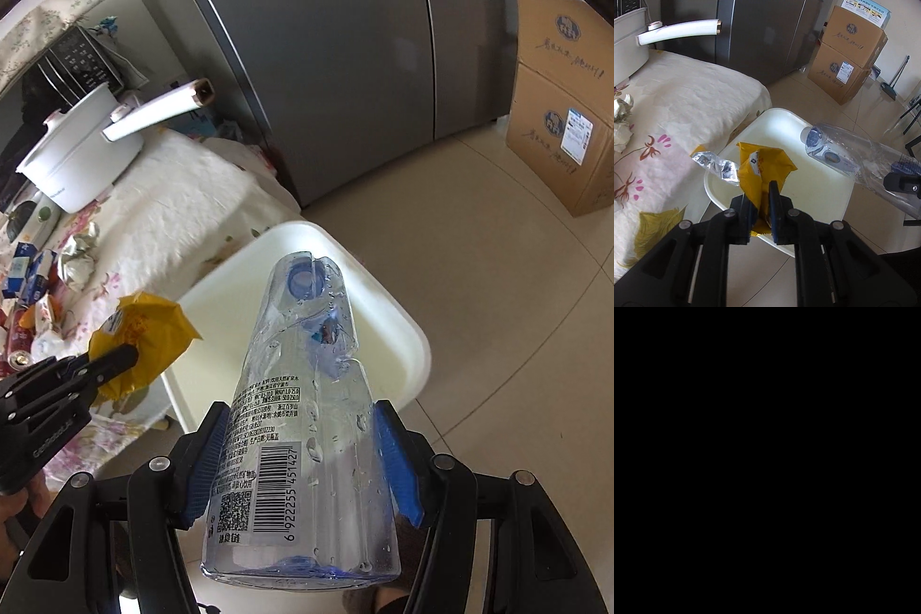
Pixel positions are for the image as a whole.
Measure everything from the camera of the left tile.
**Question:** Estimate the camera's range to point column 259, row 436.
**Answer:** 3.3 inches.

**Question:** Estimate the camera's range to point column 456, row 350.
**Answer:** 17.9 inches.

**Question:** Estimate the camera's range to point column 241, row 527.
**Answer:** 2.3 inches.

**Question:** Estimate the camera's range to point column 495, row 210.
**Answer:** 21.5 inches.

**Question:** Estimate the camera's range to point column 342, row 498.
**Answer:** 2.6 inches.

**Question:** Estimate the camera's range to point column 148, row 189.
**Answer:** 13.9 inches.

